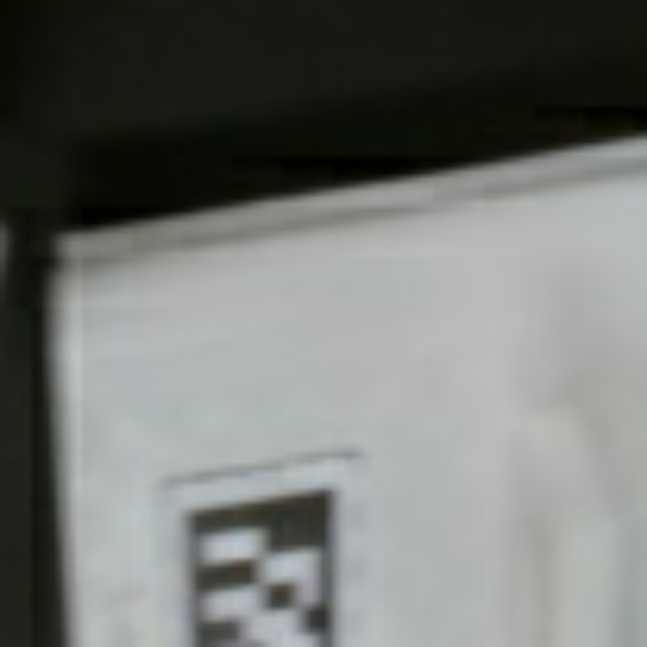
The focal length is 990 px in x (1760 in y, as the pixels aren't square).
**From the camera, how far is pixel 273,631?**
about 13.5 centimeters

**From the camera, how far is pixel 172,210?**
about 13.3 centimeters

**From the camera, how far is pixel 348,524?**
about 13.3 centimeters

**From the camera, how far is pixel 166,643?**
about 13.3 centimeters

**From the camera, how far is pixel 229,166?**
about 13.3 centimeters

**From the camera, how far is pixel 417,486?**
about 13.3 centimeters

